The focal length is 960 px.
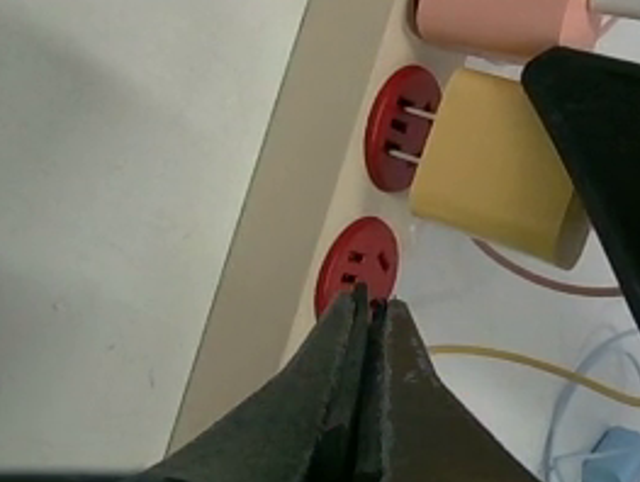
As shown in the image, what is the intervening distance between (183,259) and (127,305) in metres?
0.020

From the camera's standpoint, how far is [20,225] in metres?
0.216

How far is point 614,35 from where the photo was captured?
447 mm

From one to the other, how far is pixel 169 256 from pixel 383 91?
72 mm

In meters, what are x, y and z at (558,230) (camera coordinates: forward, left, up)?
(0.224, -0.057, 0.003)

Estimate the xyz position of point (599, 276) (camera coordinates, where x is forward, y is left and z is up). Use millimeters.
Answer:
(523, -157, -20)

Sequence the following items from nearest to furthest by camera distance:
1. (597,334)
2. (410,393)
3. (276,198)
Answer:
(410,393), (276,198), (597,334)

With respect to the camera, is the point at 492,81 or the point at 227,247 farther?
the point at 227,247

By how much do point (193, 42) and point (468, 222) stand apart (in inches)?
3.22

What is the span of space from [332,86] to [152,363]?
88 millimetres

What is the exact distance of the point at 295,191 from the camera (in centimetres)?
25.9

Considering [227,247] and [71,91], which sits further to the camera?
[227,247]

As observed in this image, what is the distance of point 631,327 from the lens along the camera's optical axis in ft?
1.954

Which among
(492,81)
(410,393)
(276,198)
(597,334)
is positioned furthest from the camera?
(597,334)

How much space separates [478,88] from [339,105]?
1.56 inches

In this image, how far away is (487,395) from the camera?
0.443 meters

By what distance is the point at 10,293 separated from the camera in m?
0.220

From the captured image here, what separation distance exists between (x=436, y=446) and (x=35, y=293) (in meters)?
0.157

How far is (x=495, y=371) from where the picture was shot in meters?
0.444

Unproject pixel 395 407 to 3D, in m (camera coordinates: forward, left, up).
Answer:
(0.097, -0.008, -0.017)

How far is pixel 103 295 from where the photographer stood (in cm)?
24.1

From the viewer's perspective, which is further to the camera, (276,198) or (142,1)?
(276,198)

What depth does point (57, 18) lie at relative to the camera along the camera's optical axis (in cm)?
20.8
